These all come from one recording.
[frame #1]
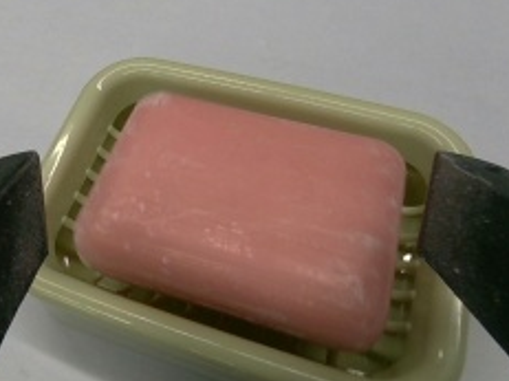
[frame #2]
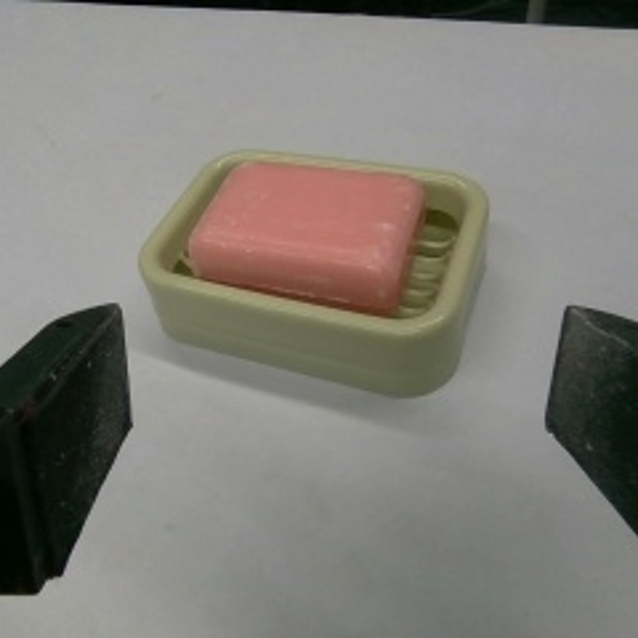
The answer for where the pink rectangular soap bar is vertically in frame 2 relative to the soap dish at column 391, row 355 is up.
